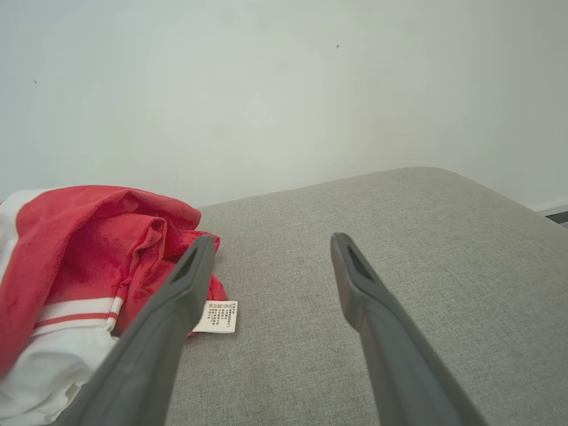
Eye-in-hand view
| the white cuff at column 76, row 316 camera distance | 17.8 cm |
| d(the spot at column 25, row 232, the white cuff at column 76, row 316) | 6.5 cm |
| the spot at column 73, row 380 z distance from camera | 19.3 cm |
